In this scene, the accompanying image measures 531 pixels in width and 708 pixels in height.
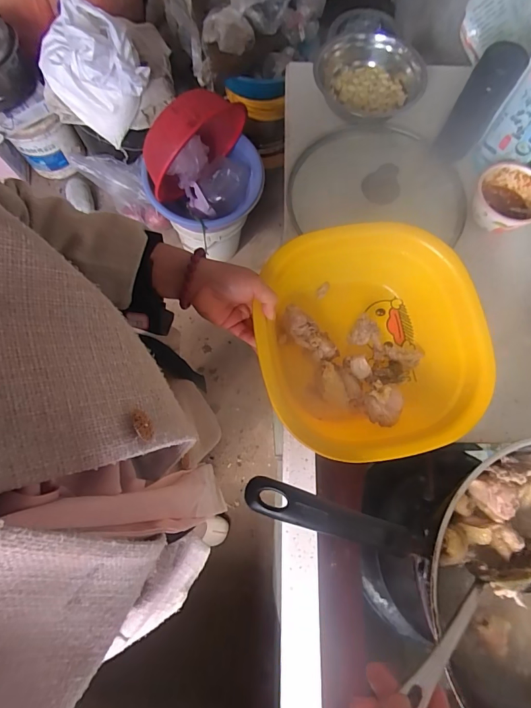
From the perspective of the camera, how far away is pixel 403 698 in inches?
11.92

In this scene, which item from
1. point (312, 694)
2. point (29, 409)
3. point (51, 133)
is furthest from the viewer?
point (51, 133)

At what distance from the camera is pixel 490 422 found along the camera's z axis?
59.3cm

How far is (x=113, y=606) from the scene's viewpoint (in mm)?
249

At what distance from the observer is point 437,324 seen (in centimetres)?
53.3

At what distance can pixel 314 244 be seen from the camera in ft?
1.530

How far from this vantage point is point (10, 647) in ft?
0.631

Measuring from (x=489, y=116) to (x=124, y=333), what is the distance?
702 millimetres

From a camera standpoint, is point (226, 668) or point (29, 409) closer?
point (29, 409)

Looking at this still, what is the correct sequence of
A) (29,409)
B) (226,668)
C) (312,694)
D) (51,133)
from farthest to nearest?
(51,133)
(226,668)
(312,694)
(29,409)

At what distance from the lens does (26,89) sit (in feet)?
3.893

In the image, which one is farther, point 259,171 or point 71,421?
point 259,171

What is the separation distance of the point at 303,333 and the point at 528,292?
1.401 feet

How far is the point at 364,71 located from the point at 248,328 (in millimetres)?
631

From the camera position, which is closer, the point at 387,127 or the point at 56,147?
the point at 387,127

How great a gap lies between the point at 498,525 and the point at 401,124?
0.663 meters

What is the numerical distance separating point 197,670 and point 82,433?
4.379 feet

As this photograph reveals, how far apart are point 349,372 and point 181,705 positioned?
121.8cm

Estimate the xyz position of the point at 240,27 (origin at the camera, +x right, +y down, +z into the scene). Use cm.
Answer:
(-6.8, -87.5, 99.3)

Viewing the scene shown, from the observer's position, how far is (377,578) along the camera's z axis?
2.050 ft

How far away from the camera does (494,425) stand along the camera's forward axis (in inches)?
23.32

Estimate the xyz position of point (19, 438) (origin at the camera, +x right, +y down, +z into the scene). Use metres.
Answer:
(-0.128, 0.044, 0.197)

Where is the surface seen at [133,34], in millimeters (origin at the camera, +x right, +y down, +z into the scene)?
(-427, -1035, 1188)
